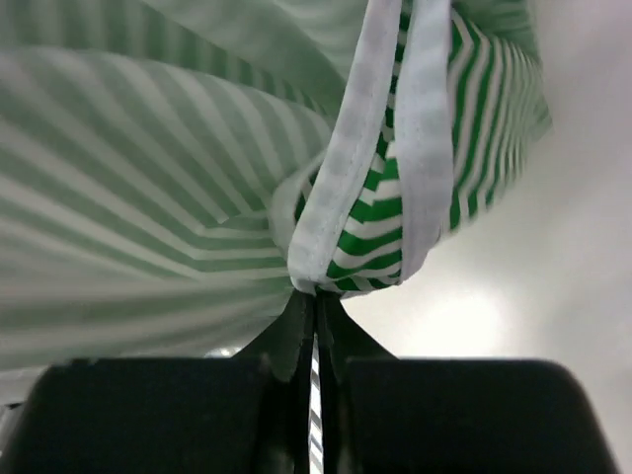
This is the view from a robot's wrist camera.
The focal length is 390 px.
Along the viewing direction, how far away is the surface at <356, 217> in meters?
0.112 metres
quick check: the surface at <311, 241> or the surface at <583, 77> closer to cam?
The surface at <311, 241>
Nearer to camera: the surface at <430, 268>, or the surface at <407, 372>?
The surface at <407, 372>
